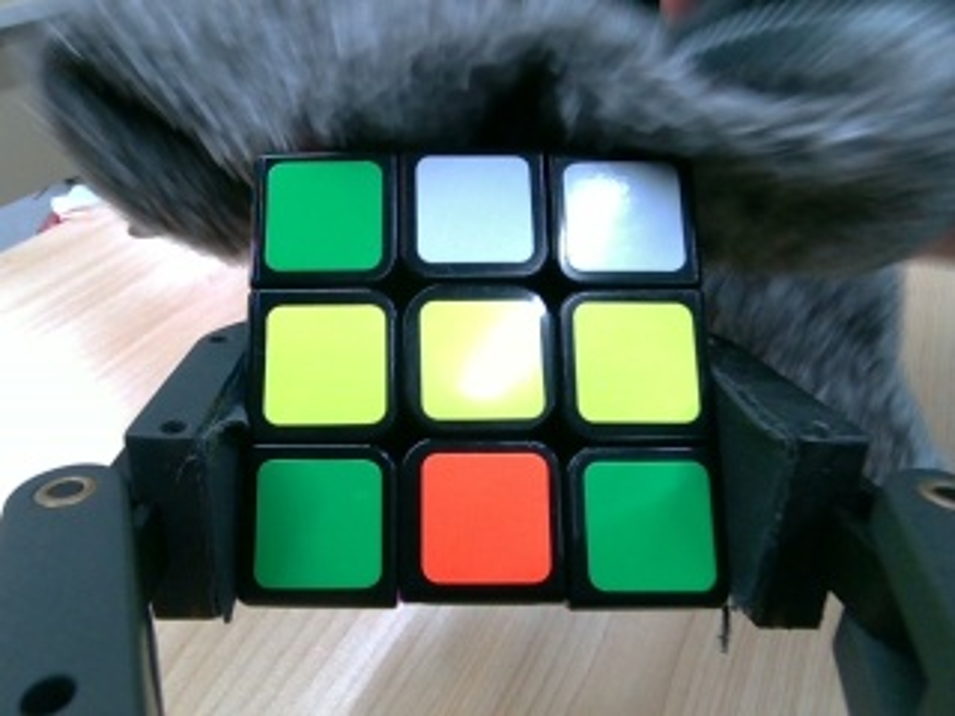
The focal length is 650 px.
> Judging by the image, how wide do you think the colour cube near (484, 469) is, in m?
Best guess: 0.060 metres.
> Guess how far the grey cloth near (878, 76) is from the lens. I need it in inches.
About 3.7 inches.
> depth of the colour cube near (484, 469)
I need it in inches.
Looks like 3.2 inches.
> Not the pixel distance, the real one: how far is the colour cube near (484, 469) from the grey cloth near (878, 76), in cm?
Best guess: 8.2 centimetres.
